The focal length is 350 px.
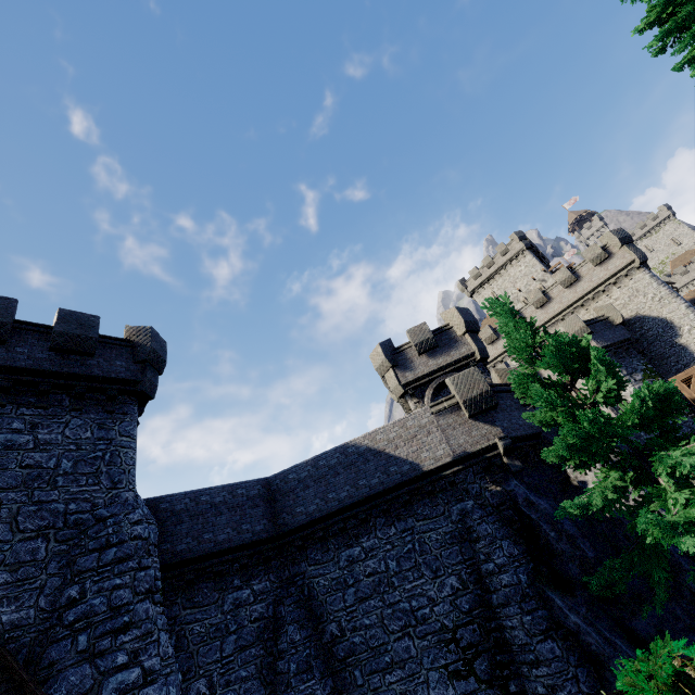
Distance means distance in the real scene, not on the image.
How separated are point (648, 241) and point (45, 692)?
355 ft

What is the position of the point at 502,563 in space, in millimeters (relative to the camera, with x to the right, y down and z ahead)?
(5340, 7439, 11992)

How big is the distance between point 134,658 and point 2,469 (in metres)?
6.59

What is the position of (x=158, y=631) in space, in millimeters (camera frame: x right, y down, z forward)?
(-5474, 8204, 10039)

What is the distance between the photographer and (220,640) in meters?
12.5

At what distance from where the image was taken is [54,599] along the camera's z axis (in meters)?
9.38

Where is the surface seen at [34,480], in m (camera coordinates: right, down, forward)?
(-9.57, 4.06, 10.62)

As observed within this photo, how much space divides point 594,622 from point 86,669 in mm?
13503

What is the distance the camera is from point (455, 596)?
497 inches

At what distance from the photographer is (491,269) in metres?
52.7

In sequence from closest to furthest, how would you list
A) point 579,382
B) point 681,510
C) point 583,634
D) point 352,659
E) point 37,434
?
point 681,510, point 583,634, point 37,434, point 352,659, point 579,382

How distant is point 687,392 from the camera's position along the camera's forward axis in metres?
22.6

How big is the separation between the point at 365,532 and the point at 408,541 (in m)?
1.78

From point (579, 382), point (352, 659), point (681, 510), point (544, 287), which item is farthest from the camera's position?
point (544, 287)

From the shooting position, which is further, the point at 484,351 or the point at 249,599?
the point at 484,351

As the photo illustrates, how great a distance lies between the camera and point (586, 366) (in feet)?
34.3

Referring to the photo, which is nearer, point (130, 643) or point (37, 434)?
point (130, 643)

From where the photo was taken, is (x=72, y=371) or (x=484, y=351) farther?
(x=484, y=351)

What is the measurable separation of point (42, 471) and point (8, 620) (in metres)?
3.81

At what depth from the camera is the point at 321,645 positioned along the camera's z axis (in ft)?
42.8

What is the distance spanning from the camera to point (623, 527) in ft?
36.7

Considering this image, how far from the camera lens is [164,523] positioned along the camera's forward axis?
1365 cm

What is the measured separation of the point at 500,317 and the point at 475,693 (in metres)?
12.4
